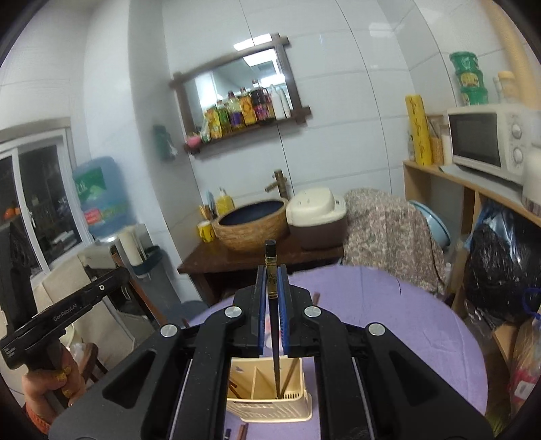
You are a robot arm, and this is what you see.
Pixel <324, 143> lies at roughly 108 centimetres from the camera.
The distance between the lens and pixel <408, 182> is 104 centimetres.
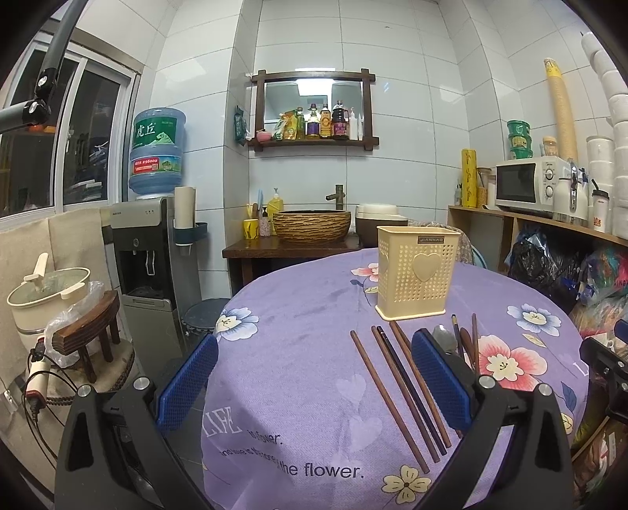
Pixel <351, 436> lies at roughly 18 centimetres from the camera.
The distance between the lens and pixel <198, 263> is 110 centimetres.
